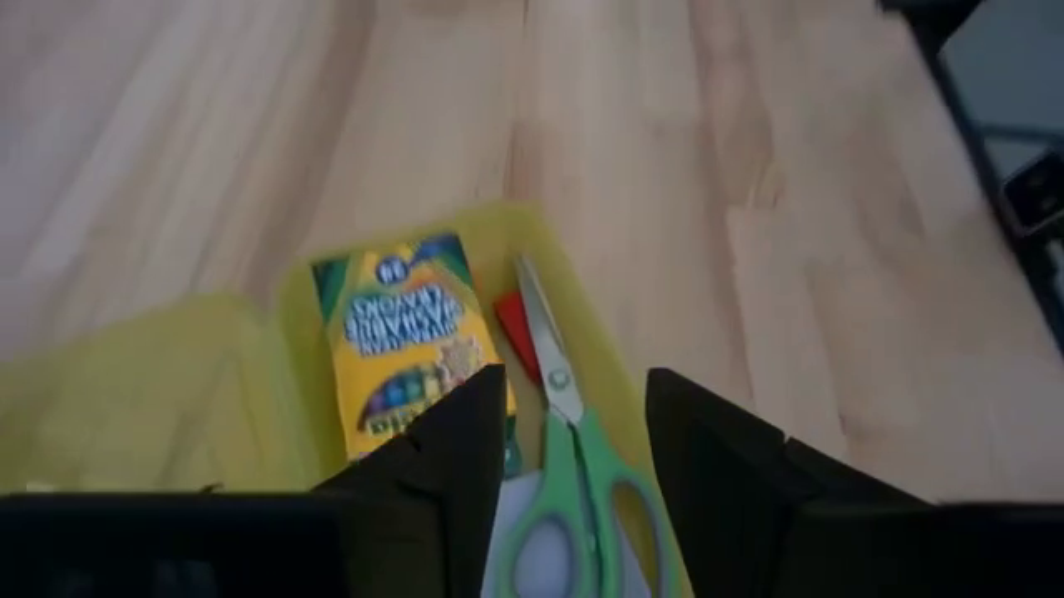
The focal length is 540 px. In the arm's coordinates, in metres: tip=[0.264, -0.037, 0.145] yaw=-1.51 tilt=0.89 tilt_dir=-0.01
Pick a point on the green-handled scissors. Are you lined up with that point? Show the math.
Green-handled scissors: pixel (574, 474)
Where the gripper would land, going straight down: (530, 520)
Offset right in the picture: about 0.020 m
Offset up in the picture: about 0.020 m
Picture right, in the arm's axes = (cos(yaw), sin(yaw)) = (cos(-1.51), sin(-1.51)) = (0.061, -0.998)
Picture up, in the arm's axes = (-sin(yaw), cos(yaw)) = (0.998, 0.061)
Move = offset right * picture right + offset up * picture up = 0.020 * (0.061, -0.998) + 0.020 * (0.998, 0.061) = (0.021, -0.019) m
Target = tip + move = (0.264, -0.037) + (0.021, -0.019) = (0.285, -0.056) m
Distance to move = sqrt(0.021^2 + (-0.019)^2) = 0.028 m
Lined up (within 0.02 m)? 0.028 >= 0.02, so no
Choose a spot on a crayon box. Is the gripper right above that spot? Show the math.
Crayon box: pixel (396, 339)
Where the gripper would land, going straight down: (530, 520)
Offset right in the picture: about -0.063 m
Offset up in the picture: about 0.071 m
Picture right, in the arm's axes = (cos(yaw), sin(yaw)) = (cos(-1.51), sin(-1.51)) = (0.061, -0.998)
Picture up, in the arm's axes = (-sin(yaw), cos(yaw)) = (0.998, 0.061)
Move = offset right * picture right + offset up * picture up = -0.063 * (0.061, -0.998) + 0.071 * (0.998, 0.061) = (0.067, 0.067) m
Target = tip + move = (0.264, -0.037) + (0.067, 0.067) = (0.331, 0.030) m
Distance to move = sqrt(0.067^2 + 0.067^2) = 0.095 m
Lined up (within 0.02 m)? 0.095 >= 0.02, so no
